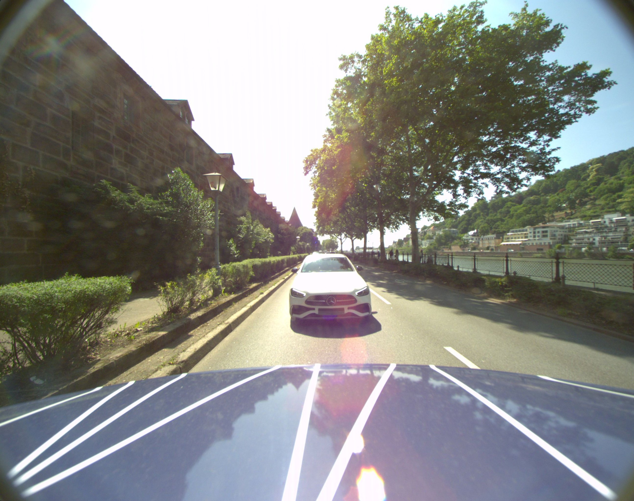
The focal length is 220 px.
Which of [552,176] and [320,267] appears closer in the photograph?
[320,267]

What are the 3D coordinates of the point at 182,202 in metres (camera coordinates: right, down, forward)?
(-5.94, -2.20, 9.72)

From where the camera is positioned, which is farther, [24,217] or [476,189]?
[476,189]

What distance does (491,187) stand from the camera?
18.2m

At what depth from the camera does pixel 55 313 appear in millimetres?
2104

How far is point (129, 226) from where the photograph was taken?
24.7 ft

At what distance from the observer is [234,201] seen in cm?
2087

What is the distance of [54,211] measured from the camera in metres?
6.12

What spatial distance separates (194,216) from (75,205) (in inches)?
157

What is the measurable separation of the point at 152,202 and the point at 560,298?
1349 centimetres

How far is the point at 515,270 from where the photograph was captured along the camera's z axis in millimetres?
11414

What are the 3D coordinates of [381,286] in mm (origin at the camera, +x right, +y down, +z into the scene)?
(3007, 1569, 10604)

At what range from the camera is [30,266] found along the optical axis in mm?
6043

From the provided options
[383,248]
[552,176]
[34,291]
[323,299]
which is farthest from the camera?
[383,248]

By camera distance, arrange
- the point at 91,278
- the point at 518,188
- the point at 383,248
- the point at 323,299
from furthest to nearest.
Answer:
the point at 383,248, the point at 518,188, the point at 91,278, the point at 323,299

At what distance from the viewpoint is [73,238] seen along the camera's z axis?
655cm

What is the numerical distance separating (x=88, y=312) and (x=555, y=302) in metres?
8.87

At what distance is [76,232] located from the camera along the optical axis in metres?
6.62

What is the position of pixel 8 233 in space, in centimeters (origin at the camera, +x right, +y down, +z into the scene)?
(-781, -50, 561)

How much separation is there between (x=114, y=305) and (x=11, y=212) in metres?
6.37

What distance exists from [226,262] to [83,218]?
9.97 metres

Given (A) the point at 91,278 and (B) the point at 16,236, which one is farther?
(A) the point at 91,278

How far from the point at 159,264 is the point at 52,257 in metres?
2.69
